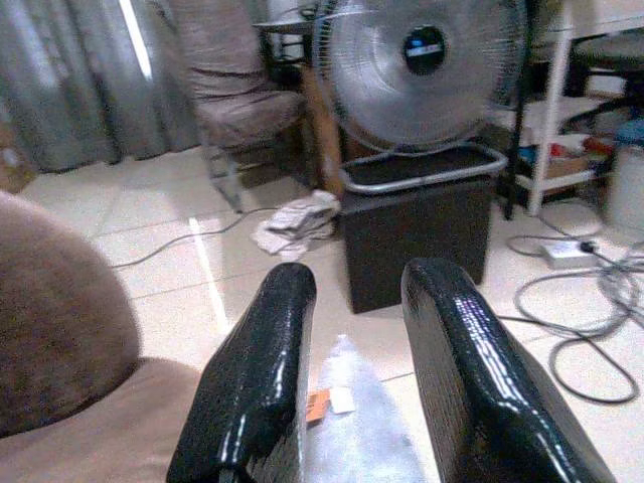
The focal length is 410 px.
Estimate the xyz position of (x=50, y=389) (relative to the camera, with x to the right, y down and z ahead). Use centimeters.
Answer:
(-28.9, 15.4, 42.6)

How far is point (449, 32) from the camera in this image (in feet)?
2.71

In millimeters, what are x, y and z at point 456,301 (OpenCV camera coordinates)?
(24, 11, 74)

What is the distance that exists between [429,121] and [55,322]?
0.79 metres

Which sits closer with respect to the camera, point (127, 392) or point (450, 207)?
point (127, 392)

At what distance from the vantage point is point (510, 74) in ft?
2.91

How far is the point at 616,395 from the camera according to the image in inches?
31.12

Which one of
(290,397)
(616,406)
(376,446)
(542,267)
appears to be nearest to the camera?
(290,397)

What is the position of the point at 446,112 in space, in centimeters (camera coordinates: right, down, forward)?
(26.5, -28.9, 90.3)

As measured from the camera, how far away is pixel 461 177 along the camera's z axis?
3.049 ft

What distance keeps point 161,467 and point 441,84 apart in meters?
0.83

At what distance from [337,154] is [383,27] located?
0.43 meters

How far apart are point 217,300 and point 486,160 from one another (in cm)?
78.8

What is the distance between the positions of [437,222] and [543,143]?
1.786 ft

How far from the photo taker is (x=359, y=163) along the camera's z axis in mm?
1029

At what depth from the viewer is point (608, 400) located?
0.78m

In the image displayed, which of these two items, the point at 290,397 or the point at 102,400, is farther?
the point at 102,400

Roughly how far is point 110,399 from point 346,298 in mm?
698

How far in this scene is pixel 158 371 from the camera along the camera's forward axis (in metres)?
0.51

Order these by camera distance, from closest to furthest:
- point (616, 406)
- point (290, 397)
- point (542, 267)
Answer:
point (290, 397), point (616, 406), point (542, 267)

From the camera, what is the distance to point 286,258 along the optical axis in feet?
4.15

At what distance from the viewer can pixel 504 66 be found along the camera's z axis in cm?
87.8

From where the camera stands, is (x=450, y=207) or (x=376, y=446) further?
(x=450, y=207)
